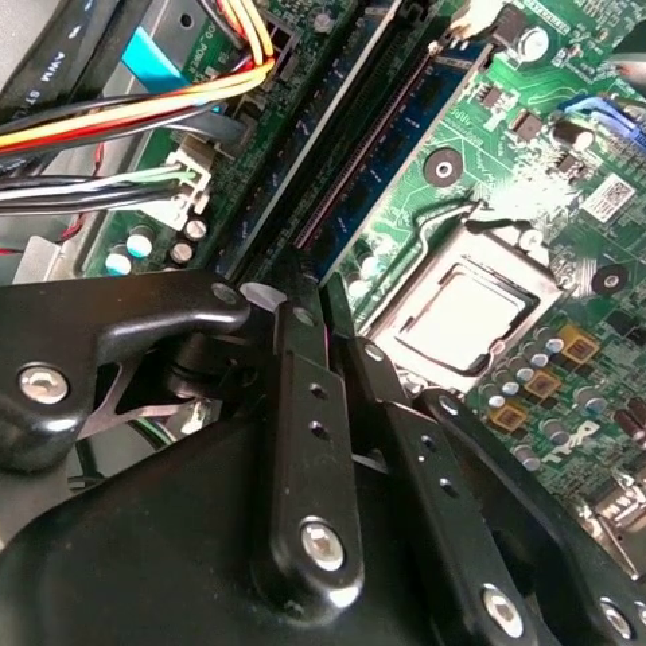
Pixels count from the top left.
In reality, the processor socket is 5.6 cm wide.
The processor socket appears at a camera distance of 17.9 cm.
